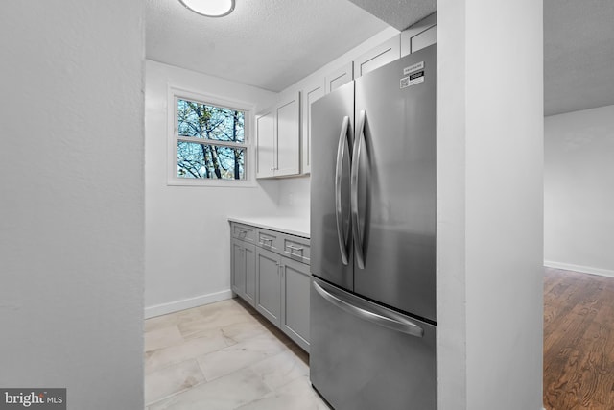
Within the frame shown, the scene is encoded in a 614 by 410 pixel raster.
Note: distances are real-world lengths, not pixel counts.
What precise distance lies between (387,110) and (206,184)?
2436mm

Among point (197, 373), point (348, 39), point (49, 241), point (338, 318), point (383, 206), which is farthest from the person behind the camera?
point (348, 39)

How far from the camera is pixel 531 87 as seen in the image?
51.5 inches

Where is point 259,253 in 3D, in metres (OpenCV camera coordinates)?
(-0.44, 0.45, 2.59)

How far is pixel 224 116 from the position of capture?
3.29 meters

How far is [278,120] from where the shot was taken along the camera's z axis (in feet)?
9.84

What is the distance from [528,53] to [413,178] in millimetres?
843

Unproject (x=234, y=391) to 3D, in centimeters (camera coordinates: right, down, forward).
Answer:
(-45, 115, 172)

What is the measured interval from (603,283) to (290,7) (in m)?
5.12

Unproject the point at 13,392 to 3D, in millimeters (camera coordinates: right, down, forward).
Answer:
(-317, 203, 302)

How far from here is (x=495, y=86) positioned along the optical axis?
105cm

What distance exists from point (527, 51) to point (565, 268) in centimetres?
485

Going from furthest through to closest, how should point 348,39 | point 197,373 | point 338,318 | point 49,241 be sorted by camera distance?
1. point 348,39
2. point 197,373
3. point 338,318
4. point 49,241

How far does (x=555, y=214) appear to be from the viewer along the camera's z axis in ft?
15.0

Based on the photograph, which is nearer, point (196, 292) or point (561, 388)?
point (561, 388)

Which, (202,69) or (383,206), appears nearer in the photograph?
(383,206)

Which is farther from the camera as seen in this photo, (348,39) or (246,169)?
(246,169)

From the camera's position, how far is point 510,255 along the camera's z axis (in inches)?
45.8

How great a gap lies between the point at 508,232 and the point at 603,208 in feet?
15.2

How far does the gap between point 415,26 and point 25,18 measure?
1.60 metres

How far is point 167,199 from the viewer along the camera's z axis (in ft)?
9.45

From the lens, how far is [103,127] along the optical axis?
1.15 ft

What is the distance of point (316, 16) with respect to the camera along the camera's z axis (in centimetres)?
205
